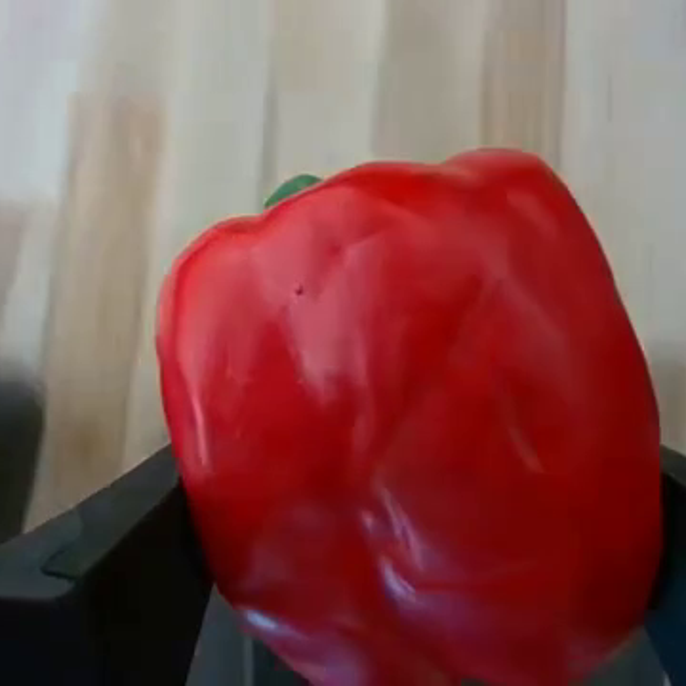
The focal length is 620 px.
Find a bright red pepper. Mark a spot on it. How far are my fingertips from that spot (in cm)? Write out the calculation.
Where the fingertips would meet: pixel (417, 457), depth ≈ 11.0 cm
Bright red pepper: pixel (414, 420), depth ≈ 7.0 cm
Forward = object depth − fingertip depth = 7.0 − 11.0 = -4.0 cm
Right of the fingertips ≈ -0.4 cm
Down from the fingertips ≈ -1.1 cm
Distance = √(forward² + right² + down²) = √((-4.0)² + (-0.4)² + (-1.1)²) = 4.2 cm
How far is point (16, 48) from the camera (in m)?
0.273
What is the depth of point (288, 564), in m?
0.076
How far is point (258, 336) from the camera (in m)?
0.075
